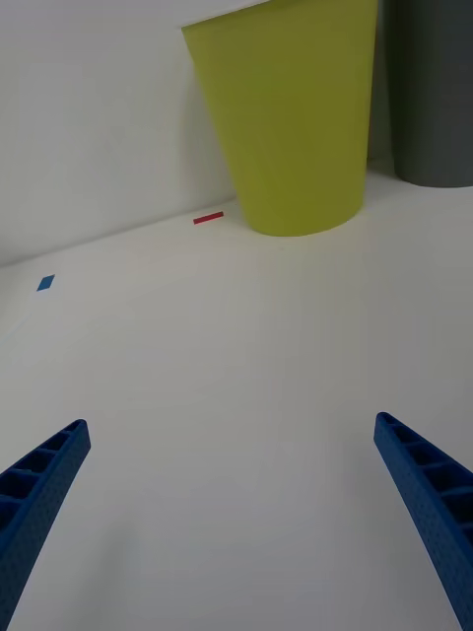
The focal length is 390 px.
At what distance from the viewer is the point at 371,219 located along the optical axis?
0.458 metres

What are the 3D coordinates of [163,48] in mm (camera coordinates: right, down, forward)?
(-88, -328, 468)

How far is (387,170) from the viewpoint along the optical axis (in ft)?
1.833

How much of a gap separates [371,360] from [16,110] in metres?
0.524

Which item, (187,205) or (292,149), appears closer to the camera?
(292,149)

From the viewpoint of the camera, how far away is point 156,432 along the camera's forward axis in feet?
0.930

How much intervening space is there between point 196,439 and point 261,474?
0.055 m

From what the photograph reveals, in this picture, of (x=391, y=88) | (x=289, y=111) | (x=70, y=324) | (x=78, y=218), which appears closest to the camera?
(x=289, y=111)

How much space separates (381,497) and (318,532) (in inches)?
1.56

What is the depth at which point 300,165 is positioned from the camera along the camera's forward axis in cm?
41.1

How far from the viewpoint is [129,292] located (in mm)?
459

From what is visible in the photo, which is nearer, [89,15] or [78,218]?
[89,15]

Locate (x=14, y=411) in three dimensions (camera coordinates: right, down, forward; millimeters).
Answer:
(-196, 83, 340)

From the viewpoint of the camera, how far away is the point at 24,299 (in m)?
0.515

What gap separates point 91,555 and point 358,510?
0.509 ft

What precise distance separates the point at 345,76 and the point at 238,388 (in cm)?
30.8

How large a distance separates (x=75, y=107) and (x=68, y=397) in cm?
38.2

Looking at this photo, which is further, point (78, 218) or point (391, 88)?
point (78, 218)

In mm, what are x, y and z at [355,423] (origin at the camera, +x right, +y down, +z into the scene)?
(78, 69, 250)

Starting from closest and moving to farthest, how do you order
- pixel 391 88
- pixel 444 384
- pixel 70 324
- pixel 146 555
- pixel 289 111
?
pixel 146 555 → pixel 444 384 → pixel 289 111 → pixel 70 324 → pixel 391 88

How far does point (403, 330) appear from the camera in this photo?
0.303 metres

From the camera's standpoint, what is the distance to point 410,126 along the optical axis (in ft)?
1.531

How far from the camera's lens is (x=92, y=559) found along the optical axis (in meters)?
0.222
